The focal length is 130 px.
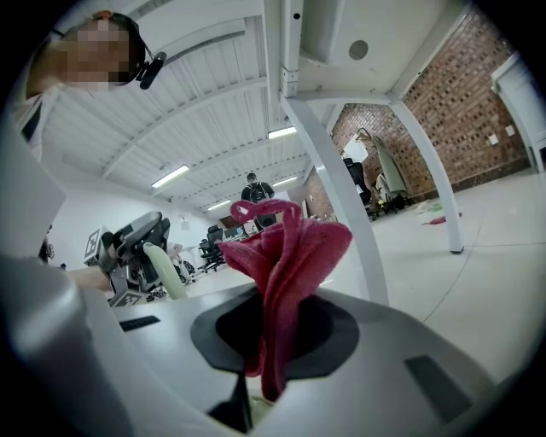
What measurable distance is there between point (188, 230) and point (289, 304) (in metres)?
5.697

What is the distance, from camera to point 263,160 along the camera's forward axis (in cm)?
433.5

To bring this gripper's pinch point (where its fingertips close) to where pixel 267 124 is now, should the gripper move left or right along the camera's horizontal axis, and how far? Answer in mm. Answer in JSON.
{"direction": "left", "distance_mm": 216}

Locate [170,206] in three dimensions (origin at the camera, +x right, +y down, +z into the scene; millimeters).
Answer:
(-3942, -416, 3960)

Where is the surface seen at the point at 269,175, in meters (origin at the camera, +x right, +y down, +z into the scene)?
(-0.322, -1.934, 5.615)

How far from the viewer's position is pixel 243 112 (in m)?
2.247

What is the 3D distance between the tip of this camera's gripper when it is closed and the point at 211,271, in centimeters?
335.3

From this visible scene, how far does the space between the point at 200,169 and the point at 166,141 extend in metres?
1.275

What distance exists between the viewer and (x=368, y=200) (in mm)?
1875

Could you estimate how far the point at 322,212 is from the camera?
5782 millimetres

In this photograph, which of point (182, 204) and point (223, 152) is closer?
point (223, 152)

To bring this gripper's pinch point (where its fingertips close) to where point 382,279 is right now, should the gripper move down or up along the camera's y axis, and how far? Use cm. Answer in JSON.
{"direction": "down", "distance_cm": 8.3}

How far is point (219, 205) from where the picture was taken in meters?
5.731

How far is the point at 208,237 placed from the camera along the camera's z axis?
10.995 feet

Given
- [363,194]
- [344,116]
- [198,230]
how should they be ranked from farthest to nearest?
[198,230] > [344,116] > [363,194]

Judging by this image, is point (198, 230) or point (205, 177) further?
point (198, 230)

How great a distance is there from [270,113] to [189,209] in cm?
492.8

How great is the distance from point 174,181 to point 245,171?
250.4cm

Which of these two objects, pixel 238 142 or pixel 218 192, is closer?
pixel 238 142

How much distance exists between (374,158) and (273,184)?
14.668ft

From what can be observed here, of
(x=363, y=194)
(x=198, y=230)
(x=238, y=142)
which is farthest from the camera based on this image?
(x=198, y=230)

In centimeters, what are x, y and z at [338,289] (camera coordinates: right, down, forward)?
(29.9, 34.7, 53.8)

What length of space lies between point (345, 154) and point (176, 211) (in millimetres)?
5740

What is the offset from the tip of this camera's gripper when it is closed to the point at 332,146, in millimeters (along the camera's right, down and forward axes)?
(136, -219, 153)

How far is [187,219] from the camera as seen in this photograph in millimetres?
4682

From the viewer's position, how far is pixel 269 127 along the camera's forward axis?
293.4 centimetres

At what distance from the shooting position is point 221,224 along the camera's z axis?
652.7 centimetres
